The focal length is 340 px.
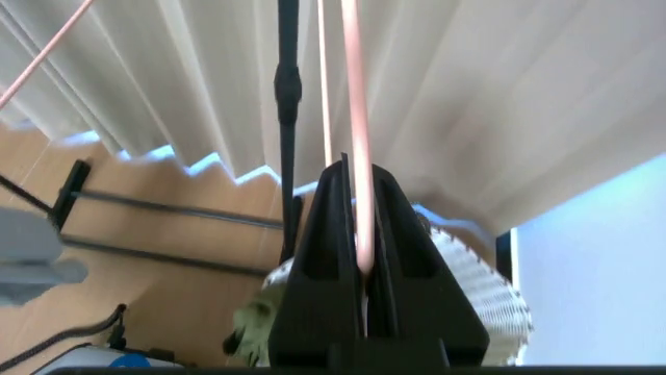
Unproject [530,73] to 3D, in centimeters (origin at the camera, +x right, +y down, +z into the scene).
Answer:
(39.9, -23.1, 67.7)

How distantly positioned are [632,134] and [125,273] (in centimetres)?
133.7

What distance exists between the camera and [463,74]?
2.326ft

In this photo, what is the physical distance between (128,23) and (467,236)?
44.45 inches

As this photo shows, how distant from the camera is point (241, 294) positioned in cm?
104.0

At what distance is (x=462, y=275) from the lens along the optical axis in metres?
0.78

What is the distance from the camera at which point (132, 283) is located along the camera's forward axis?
39.80 inches

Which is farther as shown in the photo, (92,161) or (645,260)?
(92,161)

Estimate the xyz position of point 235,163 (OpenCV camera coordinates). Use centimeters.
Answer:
(-30.9, -8.3, 109.7)

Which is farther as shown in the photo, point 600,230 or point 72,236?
point 72,236

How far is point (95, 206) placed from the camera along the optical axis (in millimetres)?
1075

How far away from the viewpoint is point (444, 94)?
76.7cm

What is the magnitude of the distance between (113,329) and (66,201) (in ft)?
1.45

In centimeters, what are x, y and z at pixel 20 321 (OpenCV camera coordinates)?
(-86.6, 36.9, 93.5)

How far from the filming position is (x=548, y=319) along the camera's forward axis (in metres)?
0.91

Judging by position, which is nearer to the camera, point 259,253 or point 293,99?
point 293,99

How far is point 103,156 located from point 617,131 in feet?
4.73

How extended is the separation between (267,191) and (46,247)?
0.61 meters

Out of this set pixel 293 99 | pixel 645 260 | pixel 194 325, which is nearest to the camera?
pixel 293 99

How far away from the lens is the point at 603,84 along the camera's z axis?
25.16 inches

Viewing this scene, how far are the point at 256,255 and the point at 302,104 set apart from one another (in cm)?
51.8

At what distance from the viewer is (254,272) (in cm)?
106.1

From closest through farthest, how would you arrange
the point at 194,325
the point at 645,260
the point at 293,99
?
the point at 293,99
the point at 645,260
the point at 194,325
